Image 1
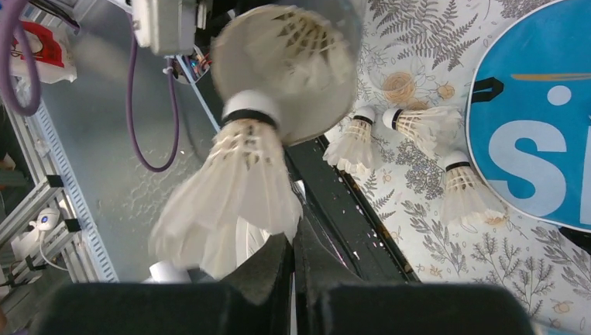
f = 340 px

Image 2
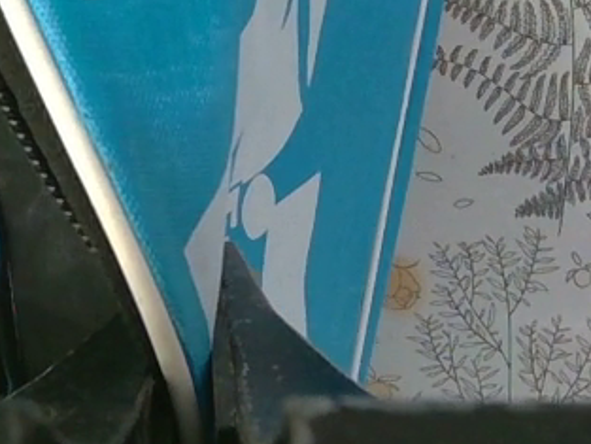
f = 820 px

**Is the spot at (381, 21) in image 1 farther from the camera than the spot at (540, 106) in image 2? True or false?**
True

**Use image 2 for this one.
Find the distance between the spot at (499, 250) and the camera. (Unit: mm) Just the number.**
300

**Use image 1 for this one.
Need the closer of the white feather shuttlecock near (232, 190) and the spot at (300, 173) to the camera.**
white feather shuttlecock near (232, 190)

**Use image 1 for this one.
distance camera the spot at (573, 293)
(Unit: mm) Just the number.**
350

